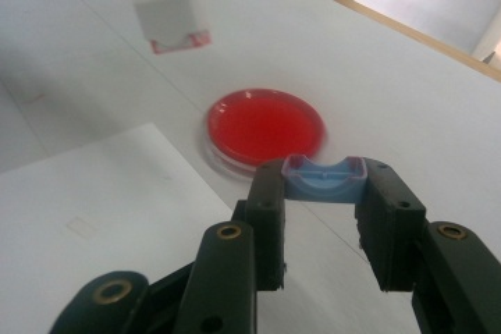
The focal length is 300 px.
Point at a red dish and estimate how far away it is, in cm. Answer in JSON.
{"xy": [265, 127], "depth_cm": 19.4}
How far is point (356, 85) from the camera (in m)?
0.275
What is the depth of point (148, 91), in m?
0.220
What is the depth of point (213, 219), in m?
0.156
